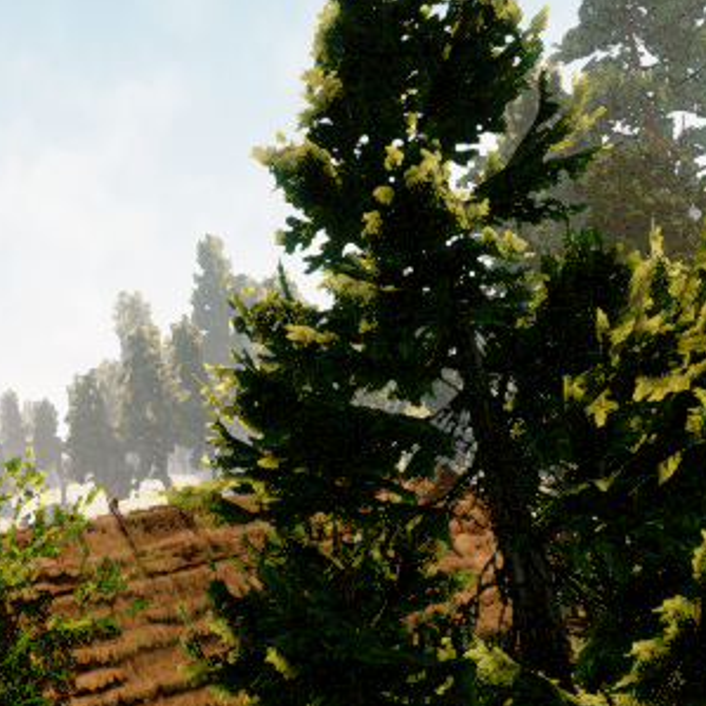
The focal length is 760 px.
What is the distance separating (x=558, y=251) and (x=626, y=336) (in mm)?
72181

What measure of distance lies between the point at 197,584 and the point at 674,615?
598 inches

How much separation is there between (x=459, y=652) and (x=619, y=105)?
81239 mm

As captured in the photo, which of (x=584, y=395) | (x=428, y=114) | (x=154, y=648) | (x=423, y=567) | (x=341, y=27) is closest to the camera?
(x=584, y=395)

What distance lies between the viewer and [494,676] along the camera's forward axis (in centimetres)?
463

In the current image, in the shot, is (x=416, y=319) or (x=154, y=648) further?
(x=154, y=648)

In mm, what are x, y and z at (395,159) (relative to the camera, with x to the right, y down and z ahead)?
(229, -1264, 5236)

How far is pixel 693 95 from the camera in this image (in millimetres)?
84510

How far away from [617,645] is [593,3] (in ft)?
303

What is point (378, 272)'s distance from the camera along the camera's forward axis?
5965 millimetres

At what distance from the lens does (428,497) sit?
5008 centimetres

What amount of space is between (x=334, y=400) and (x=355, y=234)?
166cm

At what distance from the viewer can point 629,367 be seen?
5.81 m

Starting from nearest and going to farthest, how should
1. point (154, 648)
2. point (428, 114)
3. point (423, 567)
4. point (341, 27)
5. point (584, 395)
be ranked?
point (584, 395), point (341, 27), point (428, 114), point (423, 567), point (154, 648)

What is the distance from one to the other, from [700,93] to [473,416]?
87432 mm

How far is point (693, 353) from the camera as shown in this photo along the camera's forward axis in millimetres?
5792

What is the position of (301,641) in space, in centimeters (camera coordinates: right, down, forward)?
(-45, 235, 602)

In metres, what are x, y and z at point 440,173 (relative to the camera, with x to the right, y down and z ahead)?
(0.51, -1.13, 5.13)

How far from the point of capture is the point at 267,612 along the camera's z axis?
21.4 feet

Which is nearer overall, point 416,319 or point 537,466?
point 416,319

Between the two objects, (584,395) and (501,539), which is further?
(501,539)

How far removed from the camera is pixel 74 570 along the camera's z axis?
55.0ft

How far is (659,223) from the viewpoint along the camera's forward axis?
240 ft
